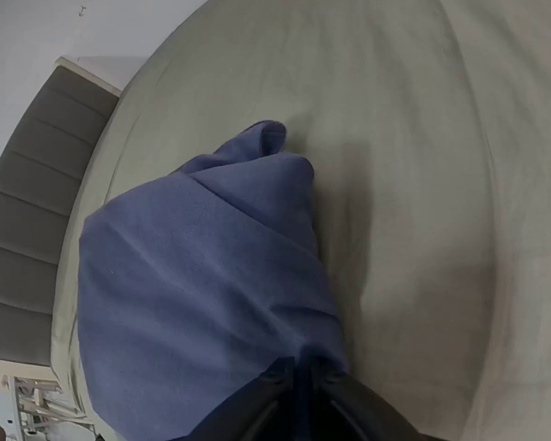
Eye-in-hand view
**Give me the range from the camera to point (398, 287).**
It's 9.4 centimeters away.

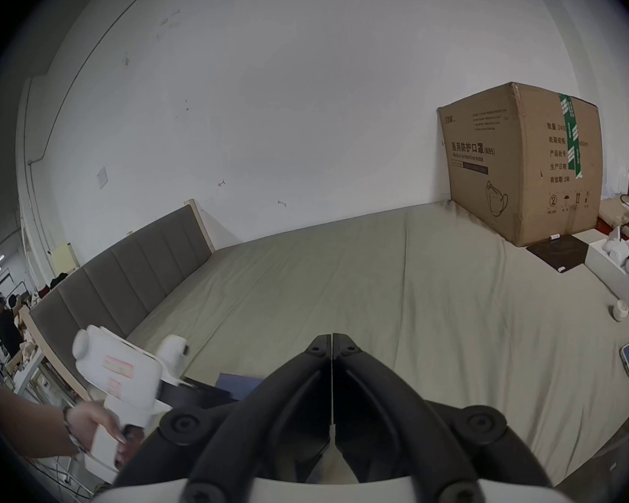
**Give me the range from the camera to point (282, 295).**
It's 63.3 centimeters away.

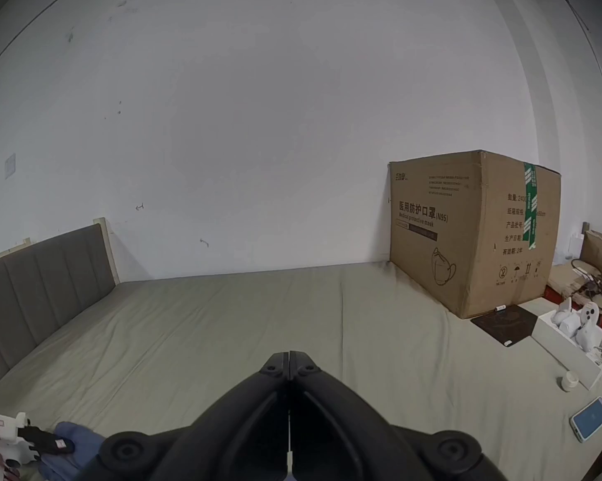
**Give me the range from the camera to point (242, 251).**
It's 111.5 centimeters away.

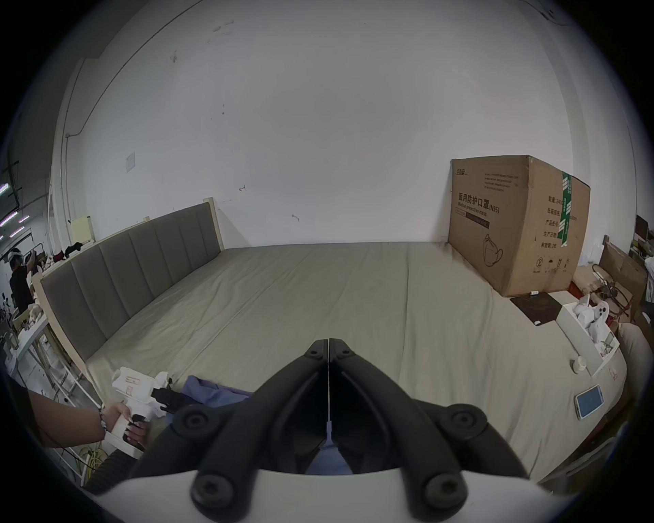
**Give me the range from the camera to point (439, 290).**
It's 60.0 centimeters away.

